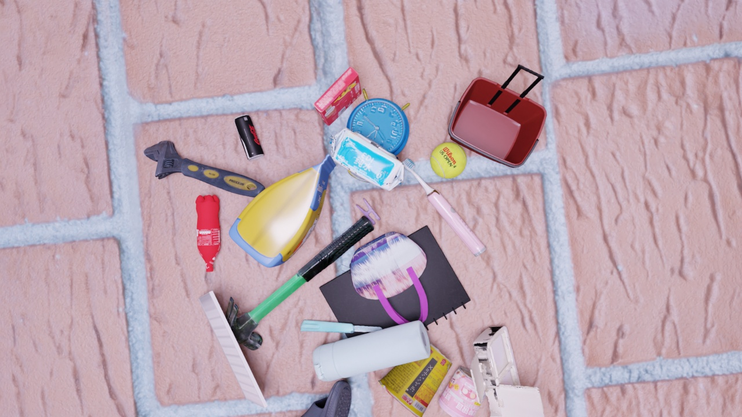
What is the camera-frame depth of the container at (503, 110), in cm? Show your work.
Edges: (524, 66), (482, 156)
True size across the line of sight: about 16.6 cm
Size in the image = sqrt((524 - 482)^2 + (156 - 66)^2) = 99 px
Focal length: about 530 px
Distance = focal length * true size / size in the image = 530 * 16.6 / 99 = 88.9 cm
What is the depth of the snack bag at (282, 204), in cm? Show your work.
Edges: (331, 157), (248, 254)
True size across the line of sight: about 22.1 cm
Size in the image = sqrt((331 - 248)^2 + (254 - 157)^2) = 128 px
Distance = focal length * true size / size in the image = 530 * 22.1 / 128 = 91.5 cm
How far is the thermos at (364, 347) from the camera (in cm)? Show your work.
Edges: (313, 366), (429, 337)
True size across the line of sight: about 20.8 cm
Size in the image = sqrt((429 - 313)^2 + (366 - 337)^2) = 120 px
Distance = focal length * true size / size in the image = 530 * 20.8 / 120 = 91.9 cm
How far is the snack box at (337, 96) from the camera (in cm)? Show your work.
Edges: (358, 75), (319, 114)
True size across the line of sight: about 9.7 cm
Size in the image = sqrt((358 - 319)^2 + (114 - 75)^2) = 55 px
Distance = focal length * true size / size in the image = 530 * 9.7 / 55 = 93.5 cm
